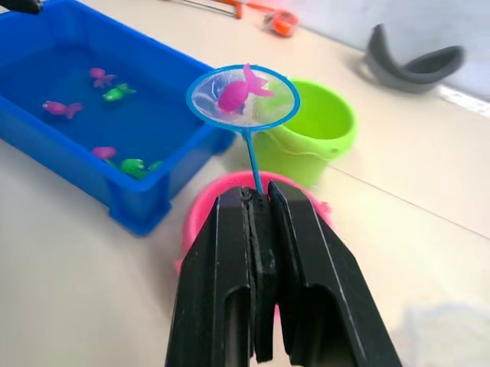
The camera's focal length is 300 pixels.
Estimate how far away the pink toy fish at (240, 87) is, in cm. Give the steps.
Physical span ≈ 3.2 cm
Edge pixels: (220, 96), (262, 79)
Apparent span = √((262 − 220)² + (96 − 79)²) = 45 px
Distance = focal length × physical span / apparent span = 300 × 3.2 / 45 = 21.3 cm
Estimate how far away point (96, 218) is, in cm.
30.1
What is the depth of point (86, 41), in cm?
42.6
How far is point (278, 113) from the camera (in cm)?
19.9
